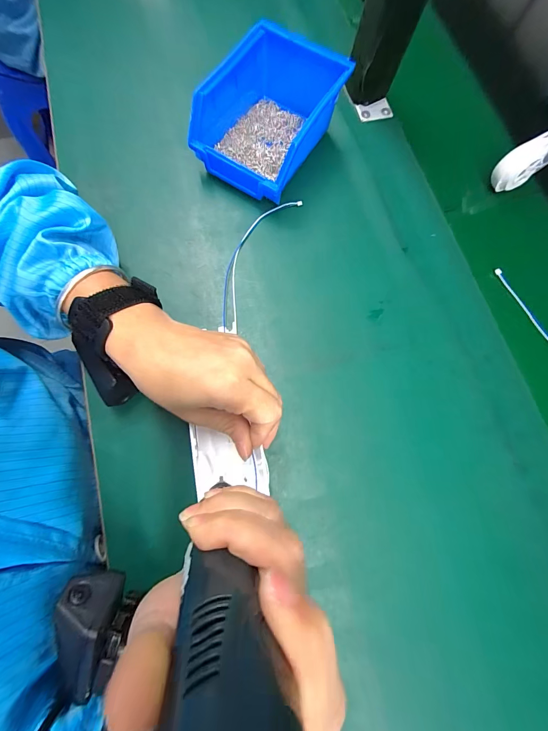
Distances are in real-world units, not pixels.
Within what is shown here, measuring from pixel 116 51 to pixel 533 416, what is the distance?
0.641 meters

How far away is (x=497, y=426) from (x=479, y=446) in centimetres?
2.7

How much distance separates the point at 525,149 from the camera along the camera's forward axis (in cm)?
31.8

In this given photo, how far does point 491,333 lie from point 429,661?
269 millimetres

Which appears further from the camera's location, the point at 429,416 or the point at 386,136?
the point at 386,136

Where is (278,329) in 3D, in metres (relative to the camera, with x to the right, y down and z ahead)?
(0.003, -0.040, 0.305)

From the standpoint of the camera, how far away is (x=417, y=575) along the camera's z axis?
0.281m

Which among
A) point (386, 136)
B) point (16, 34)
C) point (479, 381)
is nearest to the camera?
point (479, 381)

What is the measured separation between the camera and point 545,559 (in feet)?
0.943

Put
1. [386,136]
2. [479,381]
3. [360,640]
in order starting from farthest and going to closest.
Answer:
1. [386,136]
2. [479,381]
3. [360,640]

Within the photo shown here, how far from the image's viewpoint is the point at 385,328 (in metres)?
0.310

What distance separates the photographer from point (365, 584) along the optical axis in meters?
0.281

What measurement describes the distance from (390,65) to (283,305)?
30.4 centimetres

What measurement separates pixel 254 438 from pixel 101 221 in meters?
0.208

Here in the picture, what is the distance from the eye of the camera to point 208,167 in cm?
30.5

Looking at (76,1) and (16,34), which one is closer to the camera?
(76,1)

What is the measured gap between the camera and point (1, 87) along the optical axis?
63.5 cm

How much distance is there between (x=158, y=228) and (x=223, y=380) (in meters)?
0.206

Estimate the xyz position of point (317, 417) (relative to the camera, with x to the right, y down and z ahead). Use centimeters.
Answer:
(3.7, 4.1, 29.7)

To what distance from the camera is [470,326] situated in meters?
0.310

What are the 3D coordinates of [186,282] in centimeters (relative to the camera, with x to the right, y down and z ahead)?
(-8.7, -8.6, 30.5)

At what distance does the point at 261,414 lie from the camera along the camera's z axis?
0.208 meters

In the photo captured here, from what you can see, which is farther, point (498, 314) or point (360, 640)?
point (498, 314)
